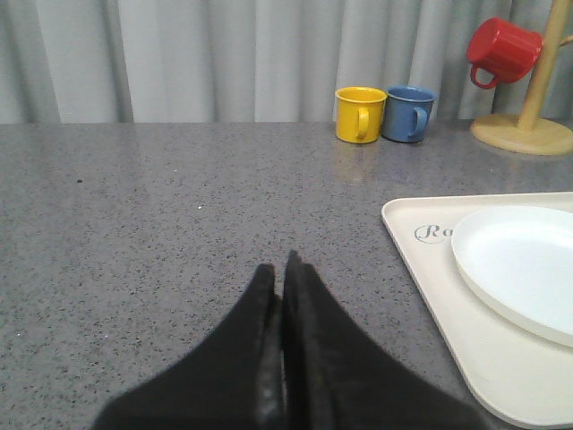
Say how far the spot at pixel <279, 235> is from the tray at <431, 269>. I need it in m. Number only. 0.149
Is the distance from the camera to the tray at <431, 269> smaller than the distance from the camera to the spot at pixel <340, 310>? no
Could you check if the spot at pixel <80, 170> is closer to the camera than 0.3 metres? no
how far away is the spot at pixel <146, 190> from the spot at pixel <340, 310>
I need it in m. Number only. 0.471
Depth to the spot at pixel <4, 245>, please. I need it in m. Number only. 0.426
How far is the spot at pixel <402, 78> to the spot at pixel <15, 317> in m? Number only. 0.637
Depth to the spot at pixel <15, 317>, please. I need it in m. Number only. 0.345
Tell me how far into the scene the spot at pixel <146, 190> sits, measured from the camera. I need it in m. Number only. 0.527
